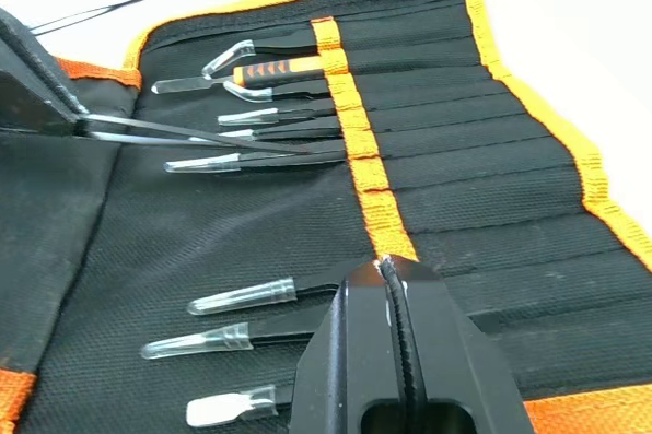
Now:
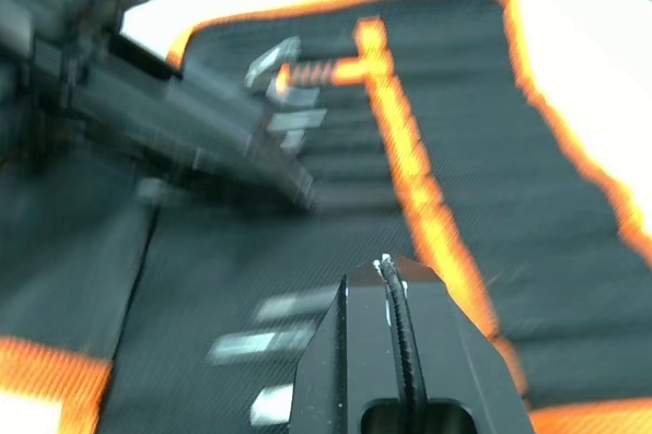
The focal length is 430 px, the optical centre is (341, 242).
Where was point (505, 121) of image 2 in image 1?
[462, 104]
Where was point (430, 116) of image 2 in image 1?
[385, 103]
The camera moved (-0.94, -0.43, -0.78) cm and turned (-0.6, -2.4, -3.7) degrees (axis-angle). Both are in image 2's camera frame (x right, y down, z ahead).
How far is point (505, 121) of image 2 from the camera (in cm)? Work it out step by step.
Match in image 1: (462, 104)
Lens distortion: small
Without the rotation = (462, 104) rotated by (0.6, 2.4, 3.7) degrees = (491, 106)
Parallax in y = 106 - 121 = -15 px
Pixels from centre = 106 - 242 = -136 px
Depth = (focal length * move down - pixels from centre * move ahead) / parallax = (430 * (-0.43) - (-136) * (-0.78)) / (-15) = (-184.9 - 106.08) / (-15) = -290.98 / (-15) = 19.4 cm
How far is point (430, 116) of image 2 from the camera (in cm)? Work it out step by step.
Match in image 1: (385, 103)
Lens distortion: small
Without the rotation = (385, 103) rotated by (0.6, 2.4, 3.7) degrees = (413, 101)
Parallax in x = 413 - 430 = -17 px
Pixels from centre = 413 - 341 = 72 px
Depth = (focal length * move right - pixels from centre * move ahead) / parallax = (430 * (-0.94) - 72 * (-0.78)) / (-17) = (-404.2 - (-56.16)) / (-17) = -348.04 / (-17) = 20.5 cm
